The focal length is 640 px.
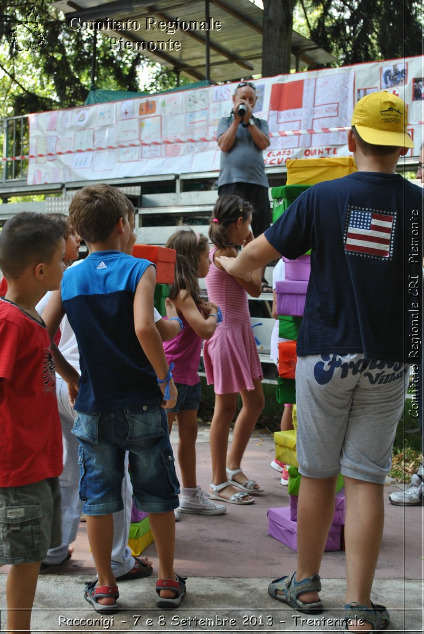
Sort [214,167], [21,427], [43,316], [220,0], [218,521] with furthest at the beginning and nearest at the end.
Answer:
1. [220,0]
2. [214,167]
3. [218,521]
4. [43,316]
5. [21,427]

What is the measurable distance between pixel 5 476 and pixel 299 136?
724 cm

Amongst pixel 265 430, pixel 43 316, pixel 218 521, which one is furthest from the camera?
pixel 265 430

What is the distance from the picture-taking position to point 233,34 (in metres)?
12.0

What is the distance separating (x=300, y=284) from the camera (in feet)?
11.0

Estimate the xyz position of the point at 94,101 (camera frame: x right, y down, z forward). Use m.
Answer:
(-2.20, -4.03, 11.94)

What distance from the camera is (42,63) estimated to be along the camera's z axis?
14336 mm

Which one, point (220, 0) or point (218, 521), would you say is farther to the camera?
point (220, 0)

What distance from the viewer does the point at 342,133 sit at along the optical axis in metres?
8.20

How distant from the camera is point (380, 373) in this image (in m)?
2.53

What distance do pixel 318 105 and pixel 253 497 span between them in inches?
226

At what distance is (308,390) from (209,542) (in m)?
1.45

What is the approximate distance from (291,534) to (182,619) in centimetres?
105

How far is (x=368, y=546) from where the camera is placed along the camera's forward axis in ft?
8.20

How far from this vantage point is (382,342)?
2504 millimetres

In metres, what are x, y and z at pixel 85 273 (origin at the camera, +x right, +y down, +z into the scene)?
(-0.53, -0.18, 2.67)

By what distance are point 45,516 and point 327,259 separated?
145 cm

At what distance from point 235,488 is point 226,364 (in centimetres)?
86

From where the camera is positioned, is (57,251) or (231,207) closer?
(57,251)

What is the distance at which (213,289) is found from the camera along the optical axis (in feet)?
14.7

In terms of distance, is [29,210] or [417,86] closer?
[417,86]

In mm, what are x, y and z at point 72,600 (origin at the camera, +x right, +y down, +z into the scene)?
(-614, 1246, 2801)

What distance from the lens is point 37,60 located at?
572 inches
